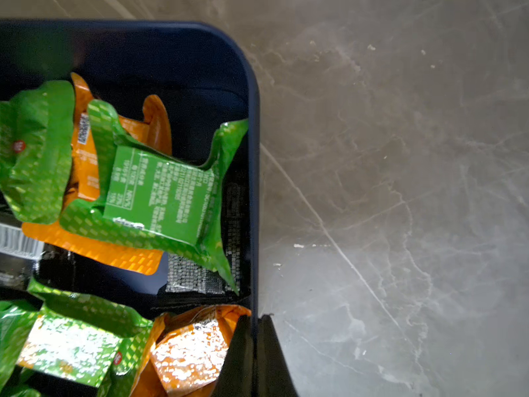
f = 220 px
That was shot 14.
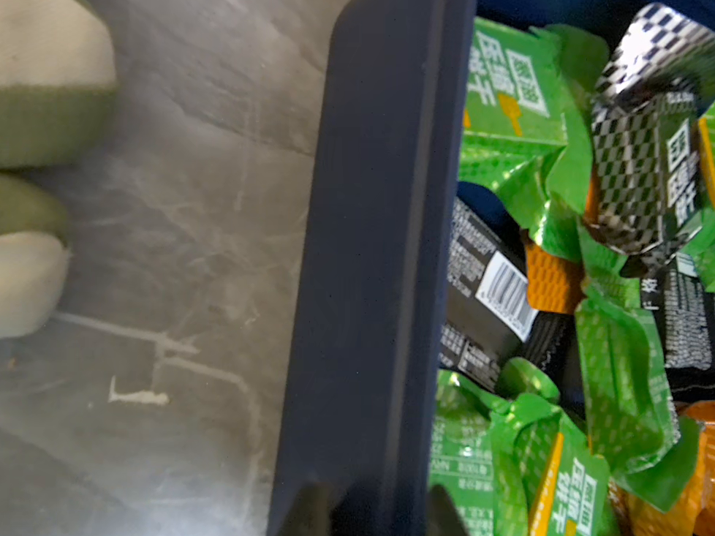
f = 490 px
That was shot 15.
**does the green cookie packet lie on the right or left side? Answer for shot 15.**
right

